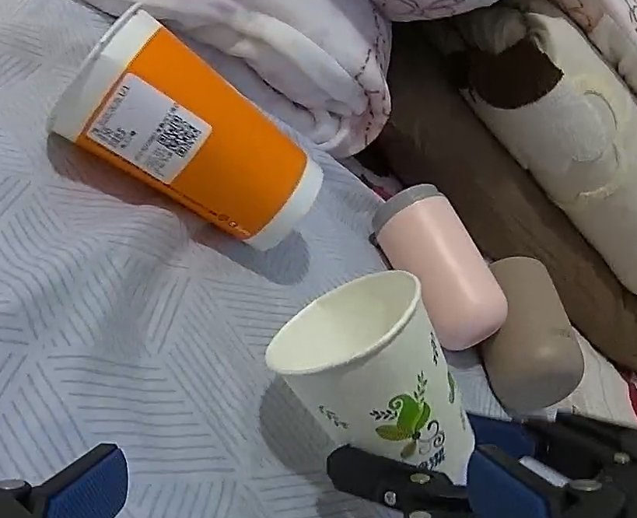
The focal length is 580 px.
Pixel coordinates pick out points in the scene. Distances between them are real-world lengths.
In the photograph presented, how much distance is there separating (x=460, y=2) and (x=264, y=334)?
290mm

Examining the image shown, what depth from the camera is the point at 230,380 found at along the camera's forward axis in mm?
255

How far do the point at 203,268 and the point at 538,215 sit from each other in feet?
1.39

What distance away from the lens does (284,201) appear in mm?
288

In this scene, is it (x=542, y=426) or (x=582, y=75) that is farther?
(x=582, y=75)

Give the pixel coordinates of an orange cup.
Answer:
[191, 135]

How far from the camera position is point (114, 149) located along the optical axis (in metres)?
0.26

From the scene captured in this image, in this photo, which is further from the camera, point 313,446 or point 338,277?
point 338,277

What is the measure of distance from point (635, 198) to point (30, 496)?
621 mm

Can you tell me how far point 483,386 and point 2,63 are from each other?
0.38m

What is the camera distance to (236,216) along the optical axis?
11.31 inches

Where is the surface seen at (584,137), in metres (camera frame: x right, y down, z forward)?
(0.257, -0.122, 0.514)

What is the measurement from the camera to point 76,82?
23.2cm

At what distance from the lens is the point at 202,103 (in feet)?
0.86

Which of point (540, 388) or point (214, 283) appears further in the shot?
point (540, 388)

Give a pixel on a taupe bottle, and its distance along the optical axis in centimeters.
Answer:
[533,334], 38.8 centimeters

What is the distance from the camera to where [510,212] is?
0.57 meters

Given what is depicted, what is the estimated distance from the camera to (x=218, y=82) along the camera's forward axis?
27.5cm

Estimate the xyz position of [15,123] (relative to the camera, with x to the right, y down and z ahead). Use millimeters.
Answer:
(-152, -73, 262)

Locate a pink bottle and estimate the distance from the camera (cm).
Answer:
[440,268], 38.9 cm
